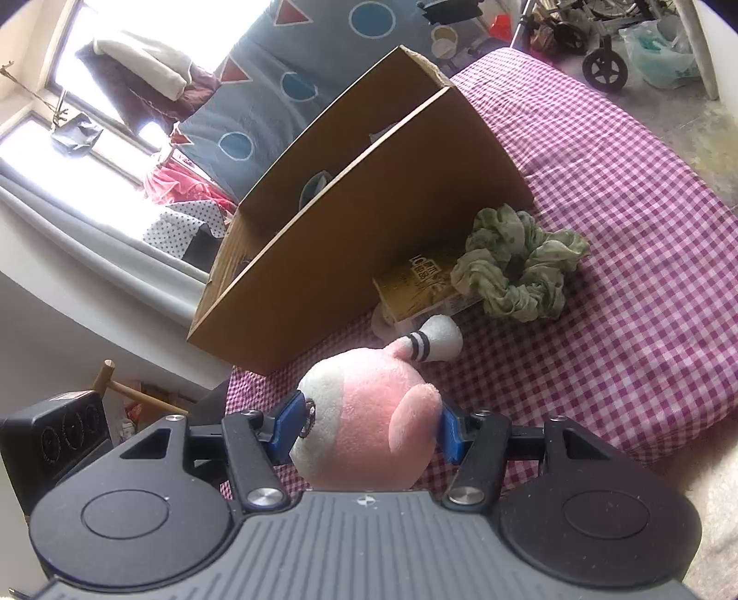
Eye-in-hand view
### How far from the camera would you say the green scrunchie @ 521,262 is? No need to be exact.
~20 cm.

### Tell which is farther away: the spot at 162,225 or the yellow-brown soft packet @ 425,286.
The spot at 162,225.

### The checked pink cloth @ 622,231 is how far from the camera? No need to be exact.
~17 cm.

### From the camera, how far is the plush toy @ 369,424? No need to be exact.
~13 cm.

